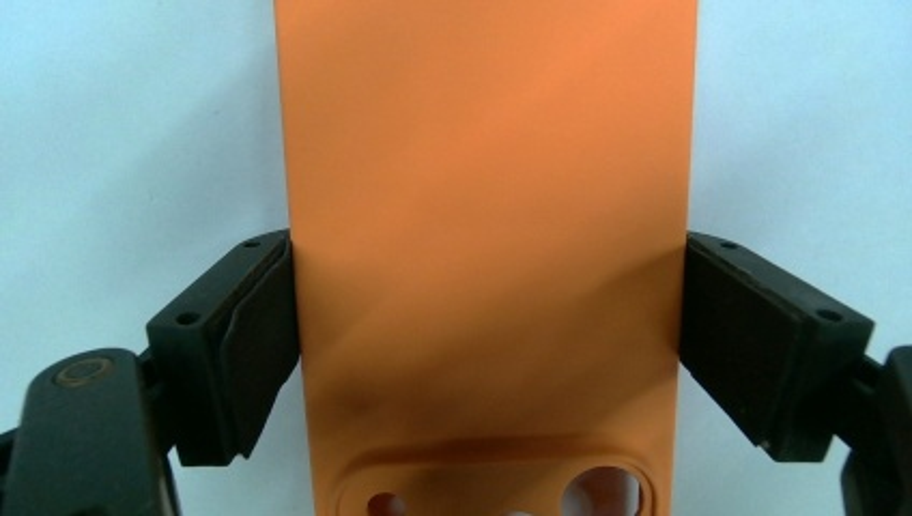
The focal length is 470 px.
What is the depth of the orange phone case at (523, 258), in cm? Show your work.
Real size ~ 7.0 cm
Endpoints: (295, 258), (680, 258)
Size in pixels = 680 - 295 = 385 px
Distance from the camera = focal length * real size / size in pixels = 470 * 7.0 / 385 = 8.5 cm
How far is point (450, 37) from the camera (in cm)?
7.8
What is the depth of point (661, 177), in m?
0.082
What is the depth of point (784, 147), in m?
0.104
